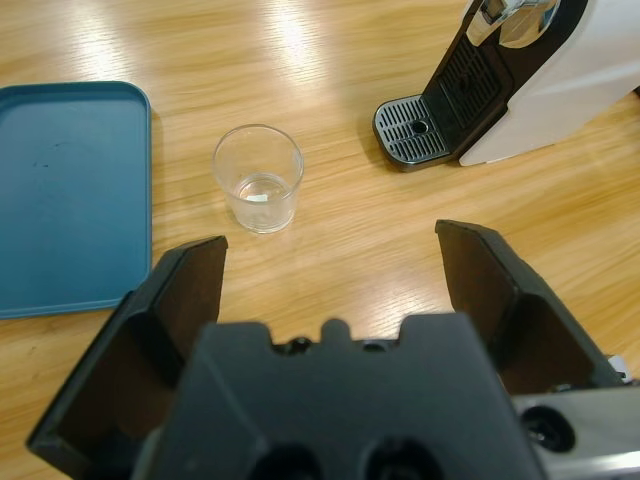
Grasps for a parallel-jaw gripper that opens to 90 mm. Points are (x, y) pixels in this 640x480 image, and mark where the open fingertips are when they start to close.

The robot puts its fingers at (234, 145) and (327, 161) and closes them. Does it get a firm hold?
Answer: No

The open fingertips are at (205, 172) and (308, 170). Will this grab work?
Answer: Yes

